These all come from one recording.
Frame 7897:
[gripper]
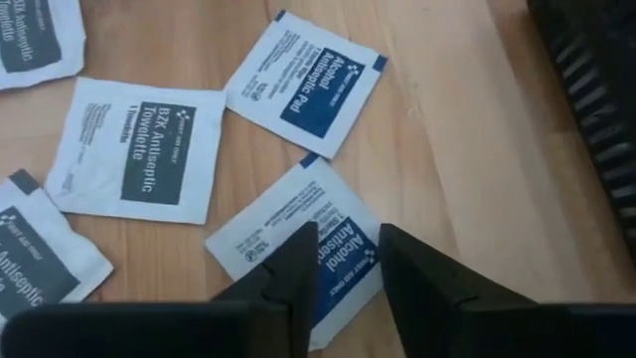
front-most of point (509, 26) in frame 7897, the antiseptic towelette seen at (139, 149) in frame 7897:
The antiseptic towelette seen at (139, 149) in frame 7897
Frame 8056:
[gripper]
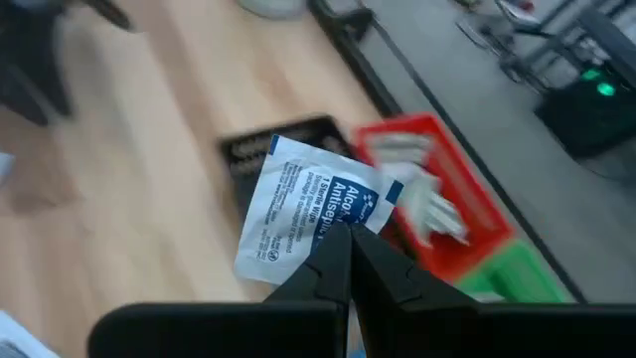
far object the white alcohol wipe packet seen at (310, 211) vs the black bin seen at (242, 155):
The black bin
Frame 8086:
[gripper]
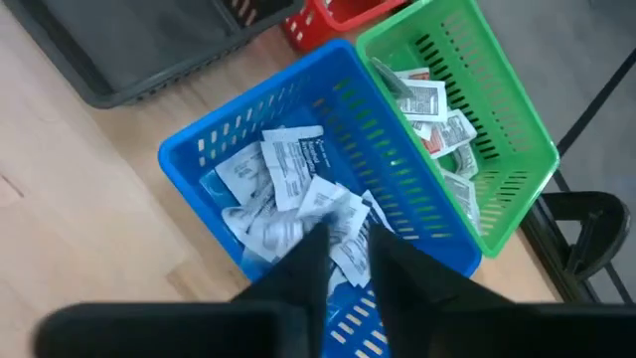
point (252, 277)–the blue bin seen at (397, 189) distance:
111 millimeters
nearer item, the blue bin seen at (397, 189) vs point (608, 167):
The blue bin seen at (397, 189)
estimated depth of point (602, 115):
1972 millimeters
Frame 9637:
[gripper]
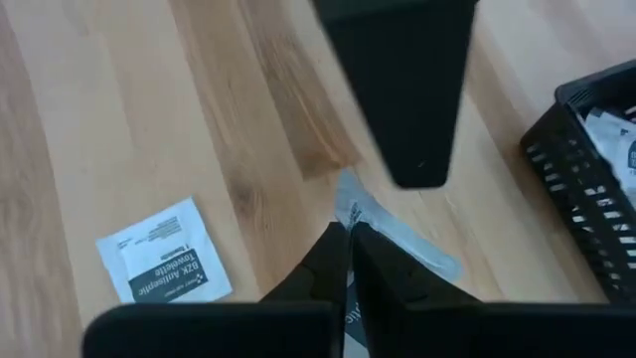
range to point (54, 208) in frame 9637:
174 millimeters
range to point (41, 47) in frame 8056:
230 millimeters
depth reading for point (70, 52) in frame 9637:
201 millimeters
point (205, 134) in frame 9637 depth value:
195 millimeters
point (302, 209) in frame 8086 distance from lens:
190 millimeters
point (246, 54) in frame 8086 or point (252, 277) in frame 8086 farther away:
Point (246, 54) in frame 8086
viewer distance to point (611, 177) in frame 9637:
156 millimeters
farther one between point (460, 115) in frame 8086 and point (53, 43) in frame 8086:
Point (460, 115) in frame 8086
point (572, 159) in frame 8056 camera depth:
2194 millimeters
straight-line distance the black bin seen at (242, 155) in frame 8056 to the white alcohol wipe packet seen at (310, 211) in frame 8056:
163 millimeters
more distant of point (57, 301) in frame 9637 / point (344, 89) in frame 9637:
Point (344, 89) in frame 9637
